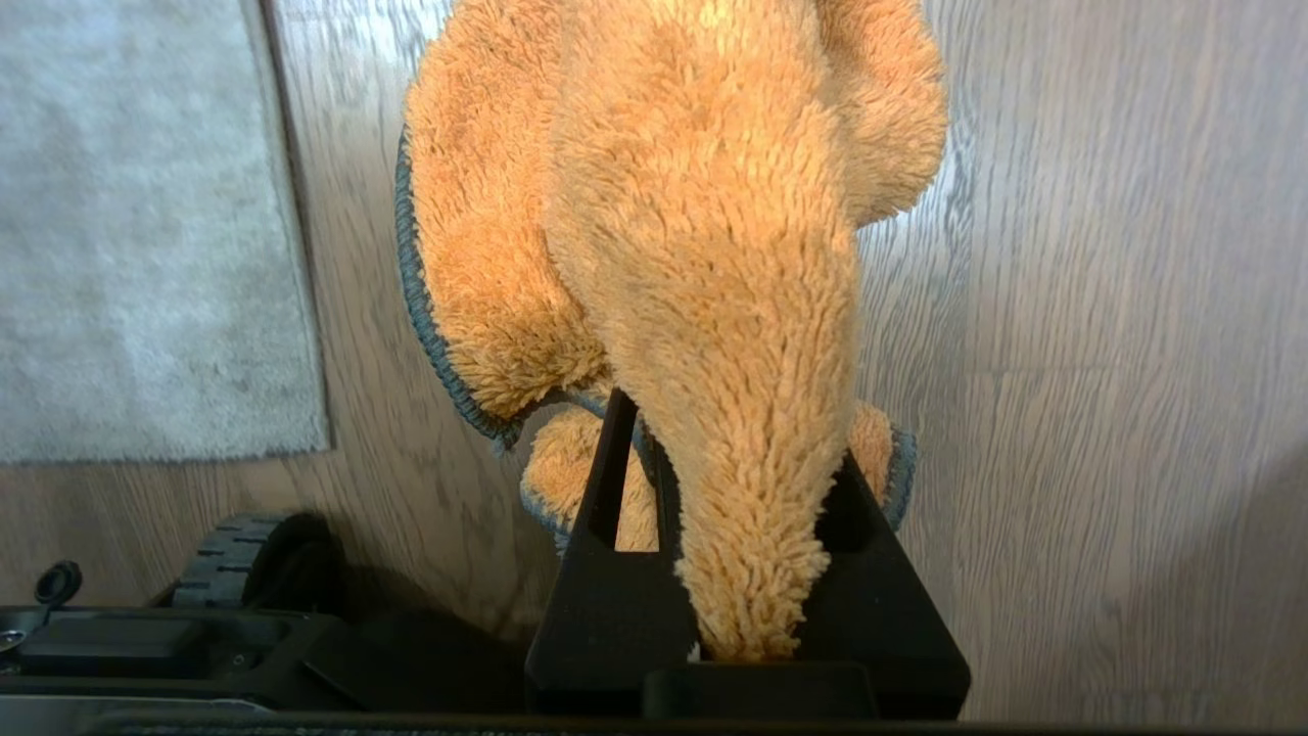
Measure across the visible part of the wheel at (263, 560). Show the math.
Actual size ≈ 12.5 cm
Edge pixels: (193, 558), (343, 564)
Size in pixels = √((343 − 193)² + (564 − 558)²) = 150 px
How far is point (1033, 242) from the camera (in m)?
0.504
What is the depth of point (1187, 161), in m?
0.488
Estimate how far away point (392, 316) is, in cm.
53.1
